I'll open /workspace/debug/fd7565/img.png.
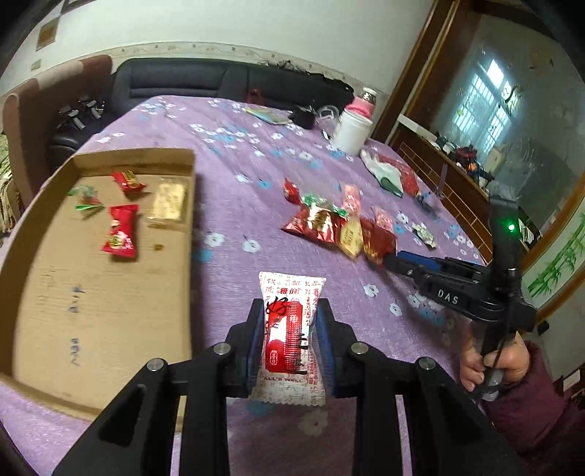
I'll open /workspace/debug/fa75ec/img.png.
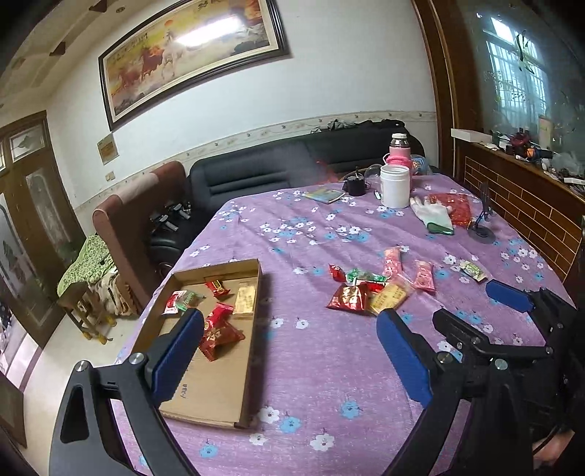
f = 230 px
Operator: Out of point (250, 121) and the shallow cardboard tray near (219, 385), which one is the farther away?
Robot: Point (250, 121).
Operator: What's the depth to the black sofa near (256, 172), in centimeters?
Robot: 161 cm.
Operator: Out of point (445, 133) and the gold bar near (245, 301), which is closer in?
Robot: The gold bar near (245, 301).
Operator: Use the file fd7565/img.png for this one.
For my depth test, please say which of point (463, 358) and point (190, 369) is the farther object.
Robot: Point (463, 358).
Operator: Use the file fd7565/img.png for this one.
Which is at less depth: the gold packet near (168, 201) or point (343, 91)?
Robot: The gold packet near (168, 201).
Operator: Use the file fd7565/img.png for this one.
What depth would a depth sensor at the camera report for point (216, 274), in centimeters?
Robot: 20 cm.
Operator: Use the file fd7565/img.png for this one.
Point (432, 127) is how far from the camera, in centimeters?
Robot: 128 cm.
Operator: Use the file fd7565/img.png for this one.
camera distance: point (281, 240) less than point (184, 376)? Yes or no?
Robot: No.
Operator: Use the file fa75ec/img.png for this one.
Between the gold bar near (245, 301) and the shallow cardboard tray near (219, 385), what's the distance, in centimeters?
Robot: 16 cm.
